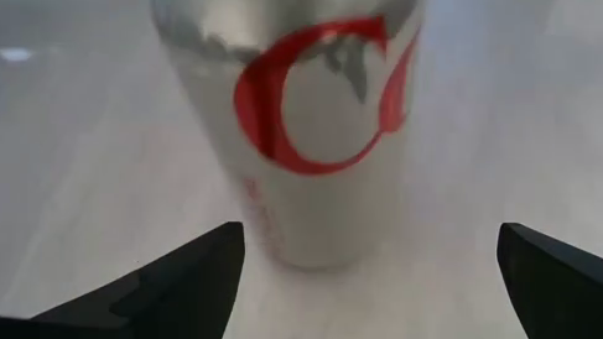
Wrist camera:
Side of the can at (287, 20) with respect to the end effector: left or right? Left
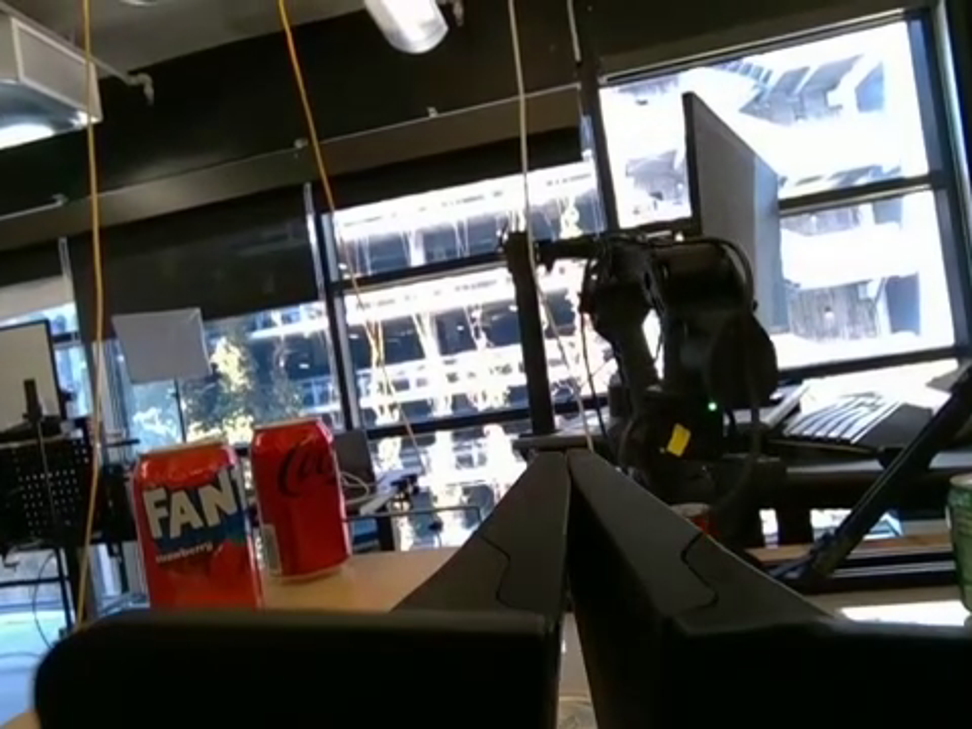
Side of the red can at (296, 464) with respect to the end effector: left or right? Left
